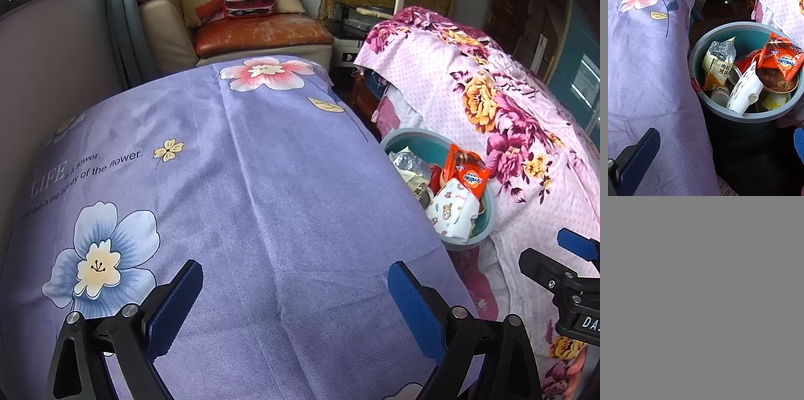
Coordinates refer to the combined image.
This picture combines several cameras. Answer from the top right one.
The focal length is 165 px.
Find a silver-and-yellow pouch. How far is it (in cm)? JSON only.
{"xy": [718, 63], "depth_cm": 30.8}
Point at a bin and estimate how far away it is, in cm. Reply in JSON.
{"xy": [703, 39], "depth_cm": 34.2}
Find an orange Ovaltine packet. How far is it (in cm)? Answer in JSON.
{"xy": [782, 60], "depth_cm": 31.3}
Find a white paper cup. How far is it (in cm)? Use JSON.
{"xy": [746, 90], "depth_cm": 24.8}
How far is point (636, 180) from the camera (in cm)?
6.7
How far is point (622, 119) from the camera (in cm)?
19.1
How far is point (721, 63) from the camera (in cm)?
30.7
